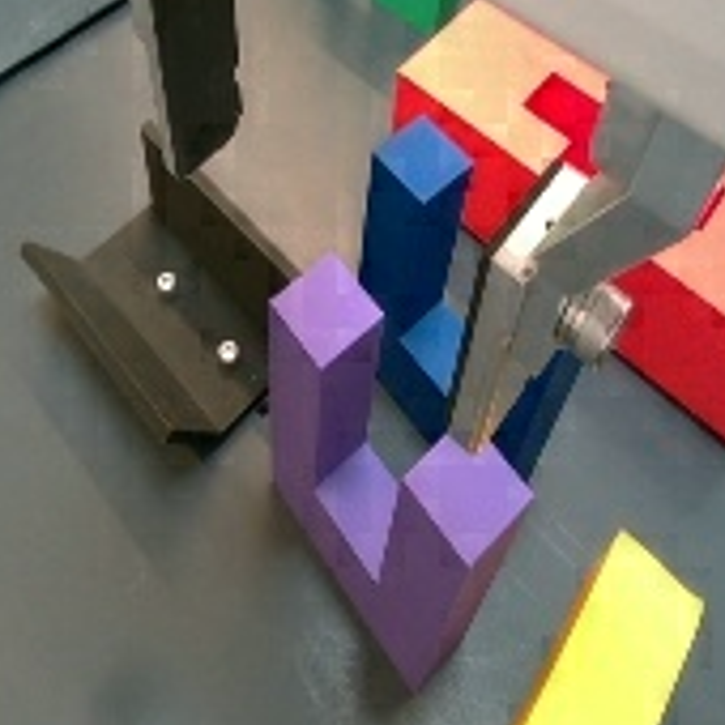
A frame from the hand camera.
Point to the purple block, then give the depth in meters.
x=368, y=484, 0.284 meters
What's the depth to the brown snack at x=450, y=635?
I don't see the brown snack anywhere in the frame.
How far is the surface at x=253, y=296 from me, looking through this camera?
I'd say 0.345 meters.
